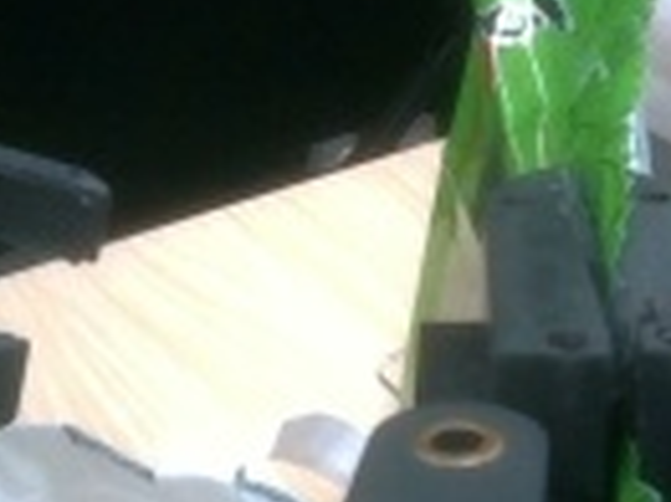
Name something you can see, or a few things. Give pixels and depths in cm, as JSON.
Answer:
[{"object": "packet", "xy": [555, 2], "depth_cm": 13.0}]

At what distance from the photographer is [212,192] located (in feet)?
5.215

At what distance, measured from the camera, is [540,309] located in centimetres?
8.4

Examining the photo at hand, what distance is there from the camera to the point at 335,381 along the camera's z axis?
20.50 inches

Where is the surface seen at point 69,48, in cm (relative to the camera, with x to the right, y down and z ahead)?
(-31.2, -24.3, 136.2)

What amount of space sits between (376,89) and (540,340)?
1570mm

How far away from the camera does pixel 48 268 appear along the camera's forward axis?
591 mm

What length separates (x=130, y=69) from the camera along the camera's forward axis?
141.7cm

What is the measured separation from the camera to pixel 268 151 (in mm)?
1595

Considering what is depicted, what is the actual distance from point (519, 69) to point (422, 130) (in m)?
1.582

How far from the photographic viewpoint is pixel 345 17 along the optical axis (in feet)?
5.038

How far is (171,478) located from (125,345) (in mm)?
251

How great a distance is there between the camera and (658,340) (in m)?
0.077

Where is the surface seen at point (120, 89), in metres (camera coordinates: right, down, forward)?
(-0.263, -0.204, 1.425)
